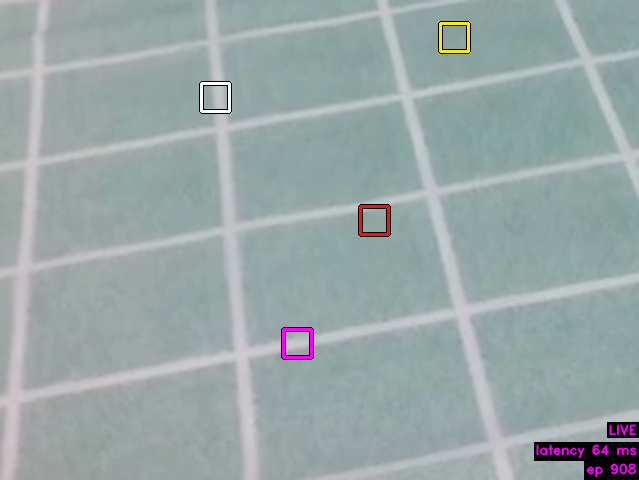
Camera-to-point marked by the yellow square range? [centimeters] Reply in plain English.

The distance from the camera to the point marked by the yellow square is 38.6 cm.

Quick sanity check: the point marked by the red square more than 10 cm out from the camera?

yes

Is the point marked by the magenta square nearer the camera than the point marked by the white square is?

yes

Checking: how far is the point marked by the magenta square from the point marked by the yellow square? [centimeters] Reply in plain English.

The point marked by the magenta square and the point marked by the yellow square are 11.2 cm apart.

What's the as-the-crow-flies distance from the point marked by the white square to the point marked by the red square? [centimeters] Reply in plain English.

The distance of the point marked by the white square from the point marked by the red square is about 6.8 cm.

